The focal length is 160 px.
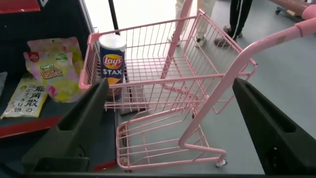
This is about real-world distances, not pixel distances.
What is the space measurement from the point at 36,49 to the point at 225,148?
47.13 inches

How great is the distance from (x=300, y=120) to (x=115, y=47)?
5.169 ft

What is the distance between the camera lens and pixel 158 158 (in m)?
0.98

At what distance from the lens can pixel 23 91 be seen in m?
0.67

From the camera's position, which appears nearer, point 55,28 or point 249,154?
point 55,28

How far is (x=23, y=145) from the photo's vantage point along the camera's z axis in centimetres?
92.3

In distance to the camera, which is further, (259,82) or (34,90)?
(259,82)

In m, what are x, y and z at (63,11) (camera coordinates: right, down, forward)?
(-0.370, -0.307, 0.636)

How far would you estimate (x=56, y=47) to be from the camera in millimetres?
625

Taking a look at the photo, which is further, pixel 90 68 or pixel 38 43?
pixel 38 43

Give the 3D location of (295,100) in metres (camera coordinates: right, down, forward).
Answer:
(1.234, 0.092, 1.426)

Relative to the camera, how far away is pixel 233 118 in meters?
1.27

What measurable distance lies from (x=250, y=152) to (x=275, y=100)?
61.6 centimetres

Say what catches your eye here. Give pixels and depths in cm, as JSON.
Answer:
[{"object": "cart", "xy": [227, 84], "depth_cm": 42.0}, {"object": "green-and-pink pouch", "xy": [56, 67], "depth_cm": 57.1}, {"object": "blue can", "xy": [113, 56], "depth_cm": 41.0}]

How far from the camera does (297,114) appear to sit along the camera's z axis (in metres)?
1.33

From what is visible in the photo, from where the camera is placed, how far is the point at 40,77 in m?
0.59

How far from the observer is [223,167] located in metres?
1.03

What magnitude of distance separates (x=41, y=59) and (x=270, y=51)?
7.386 feet
